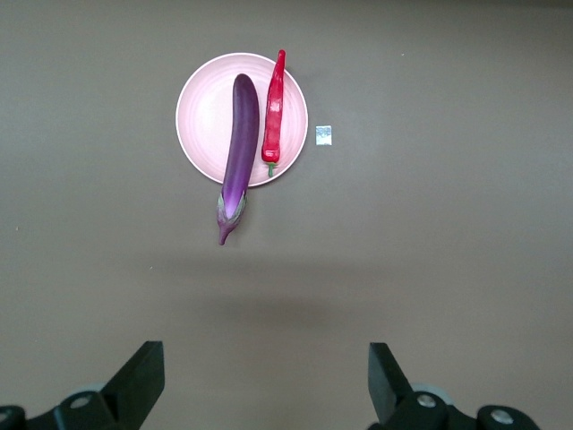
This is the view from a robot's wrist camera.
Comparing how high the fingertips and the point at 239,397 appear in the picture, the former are higher.
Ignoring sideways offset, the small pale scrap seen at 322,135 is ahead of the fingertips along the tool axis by 40 cm.
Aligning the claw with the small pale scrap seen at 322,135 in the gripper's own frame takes 6 cm right and 16 cm up.
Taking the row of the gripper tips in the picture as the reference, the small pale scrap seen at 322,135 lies above it.
